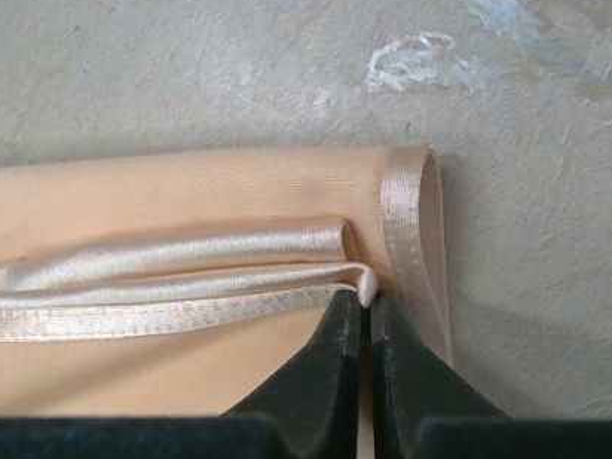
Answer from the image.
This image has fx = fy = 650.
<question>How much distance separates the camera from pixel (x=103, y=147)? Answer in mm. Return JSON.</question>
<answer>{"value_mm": 183}</answer>
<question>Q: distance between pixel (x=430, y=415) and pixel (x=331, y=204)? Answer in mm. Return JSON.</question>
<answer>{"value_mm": 74}</answer>
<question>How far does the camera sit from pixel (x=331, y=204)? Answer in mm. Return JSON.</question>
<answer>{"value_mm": 145}</answer>
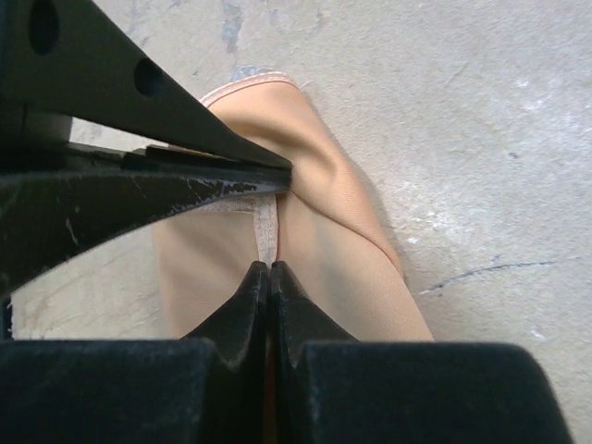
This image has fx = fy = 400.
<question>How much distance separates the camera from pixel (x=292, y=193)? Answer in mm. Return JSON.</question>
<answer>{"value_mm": 156}</answer>
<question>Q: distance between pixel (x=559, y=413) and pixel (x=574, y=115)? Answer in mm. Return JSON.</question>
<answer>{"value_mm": 111}</answer>
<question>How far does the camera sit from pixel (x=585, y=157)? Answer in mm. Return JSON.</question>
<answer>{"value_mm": 112}</answer>
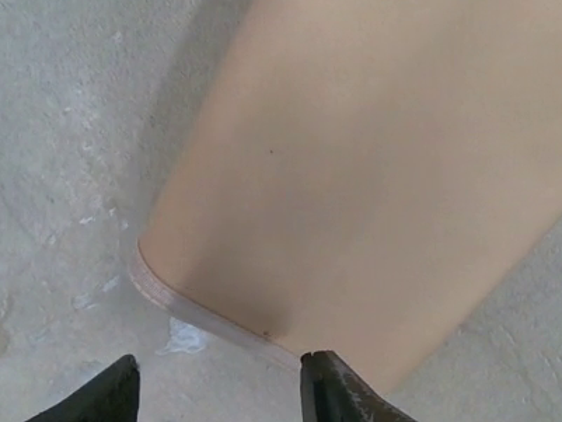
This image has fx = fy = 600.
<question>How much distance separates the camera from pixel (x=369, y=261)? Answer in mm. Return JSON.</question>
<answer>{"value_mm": 159}</answer>
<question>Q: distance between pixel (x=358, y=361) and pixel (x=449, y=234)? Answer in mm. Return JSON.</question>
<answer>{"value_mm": 45}</answer>
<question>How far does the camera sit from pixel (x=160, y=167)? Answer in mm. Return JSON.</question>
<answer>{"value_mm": 167}</answer>
